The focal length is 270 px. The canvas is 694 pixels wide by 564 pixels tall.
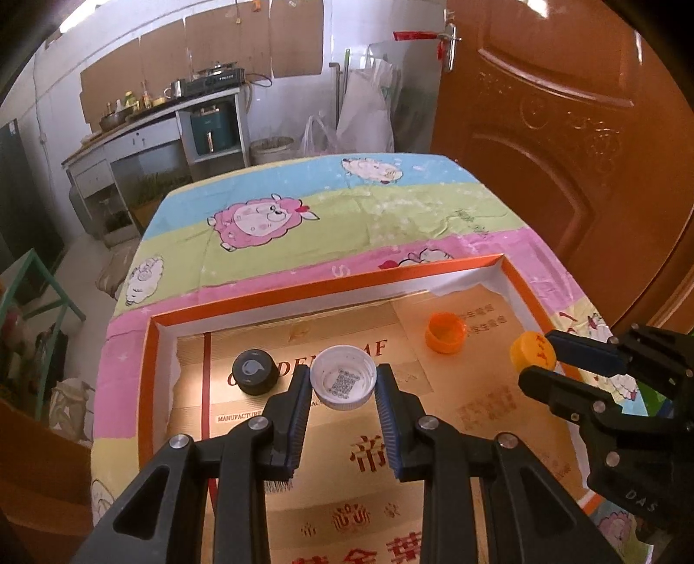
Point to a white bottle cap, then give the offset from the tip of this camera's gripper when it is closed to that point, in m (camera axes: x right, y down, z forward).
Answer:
[344,376], offset (0.000, -0.001, -0.012)

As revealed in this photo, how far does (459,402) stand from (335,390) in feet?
0.304

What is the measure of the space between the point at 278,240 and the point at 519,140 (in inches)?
25.33

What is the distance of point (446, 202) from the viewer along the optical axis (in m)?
0.328

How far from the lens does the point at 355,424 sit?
14.9 cm

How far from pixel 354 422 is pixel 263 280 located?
0.145 metres

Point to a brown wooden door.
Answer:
(564, 130)

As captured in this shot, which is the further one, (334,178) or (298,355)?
(334,178)

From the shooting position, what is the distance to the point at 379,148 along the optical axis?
3.741ft

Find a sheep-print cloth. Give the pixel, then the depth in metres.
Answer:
[347, 208], 0.301 metres

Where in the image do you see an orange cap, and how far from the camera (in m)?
(446,332), 0.186 m

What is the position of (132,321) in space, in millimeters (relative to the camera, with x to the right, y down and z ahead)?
(-202, 17, 195)

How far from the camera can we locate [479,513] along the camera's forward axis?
0.353 ft

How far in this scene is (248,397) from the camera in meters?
0.159

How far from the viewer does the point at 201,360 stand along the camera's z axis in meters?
0.176

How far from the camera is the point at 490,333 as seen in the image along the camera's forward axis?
18.9 cm

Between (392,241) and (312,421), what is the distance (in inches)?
7.49

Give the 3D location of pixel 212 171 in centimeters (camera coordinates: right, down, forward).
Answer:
(-77.9, -77.7, 129.2)

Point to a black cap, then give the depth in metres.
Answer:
(255, 371), 0.159 metres

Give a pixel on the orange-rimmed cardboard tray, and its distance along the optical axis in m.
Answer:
[304,289], 0.183 m

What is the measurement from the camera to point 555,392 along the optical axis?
9.2cm

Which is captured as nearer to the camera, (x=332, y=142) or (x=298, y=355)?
(x=298, y=355)

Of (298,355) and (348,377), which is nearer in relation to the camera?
(348,377)
